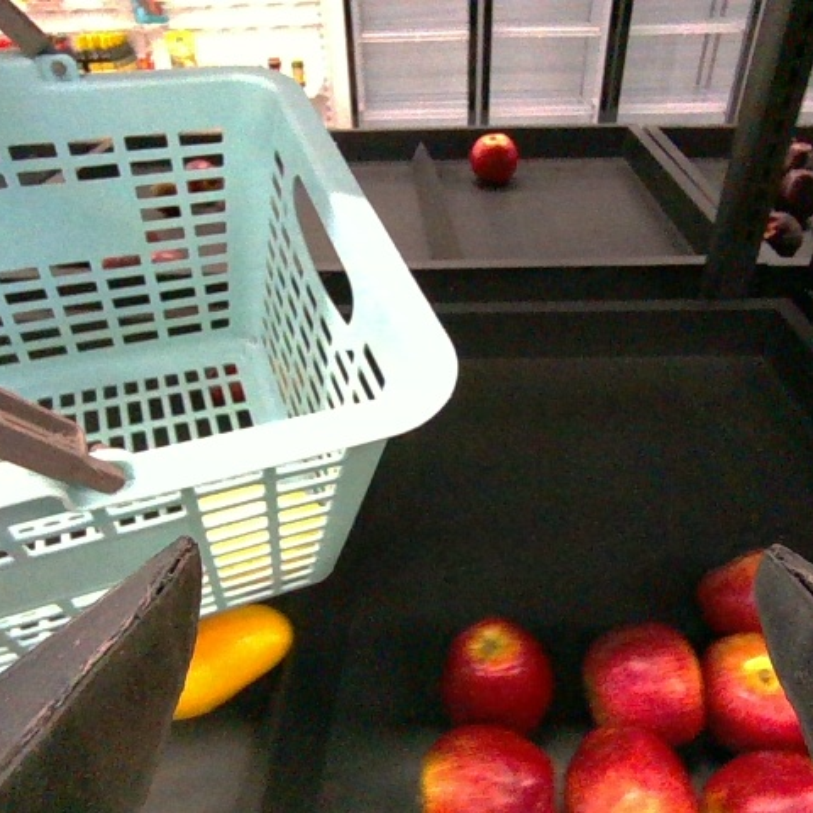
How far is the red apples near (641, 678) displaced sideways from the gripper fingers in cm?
right by 12.8
